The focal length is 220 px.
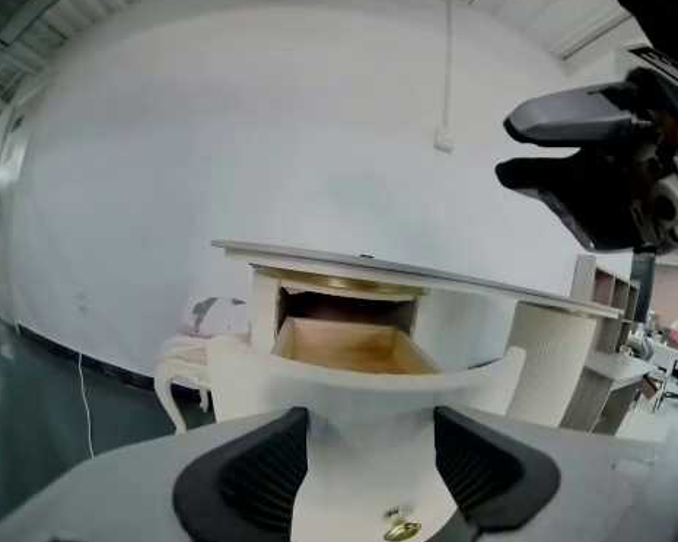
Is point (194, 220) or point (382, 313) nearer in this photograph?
point (382, 313)

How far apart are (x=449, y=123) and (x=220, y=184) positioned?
3.304 ft

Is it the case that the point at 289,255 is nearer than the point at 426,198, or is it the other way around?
the point at 289,255

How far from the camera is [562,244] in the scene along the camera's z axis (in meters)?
0.875

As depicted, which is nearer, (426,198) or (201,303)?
(201,303)

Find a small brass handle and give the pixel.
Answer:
(401, 526)

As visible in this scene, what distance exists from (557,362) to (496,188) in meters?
0.798

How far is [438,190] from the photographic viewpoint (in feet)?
2.812

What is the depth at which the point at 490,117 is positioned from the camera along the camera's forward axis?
0.850m

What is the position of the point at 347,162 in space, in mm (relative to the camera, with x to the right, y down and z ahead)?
(26, -432, 851)

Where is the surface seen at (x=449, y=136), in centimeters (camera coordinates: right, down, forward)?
(45.9, -61.2, 83.6)

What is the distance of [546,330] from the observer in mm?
469

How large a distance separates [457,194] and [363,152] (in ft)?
1.410

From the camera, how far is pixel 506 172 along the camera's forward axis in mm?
131

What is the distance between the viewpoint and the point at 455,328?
0.870 metres

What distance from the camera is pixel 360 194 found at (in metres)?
0.854

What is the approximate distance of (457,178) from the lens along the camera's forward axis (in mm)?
856

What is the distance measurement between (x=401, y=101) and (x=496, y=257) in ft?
2.708
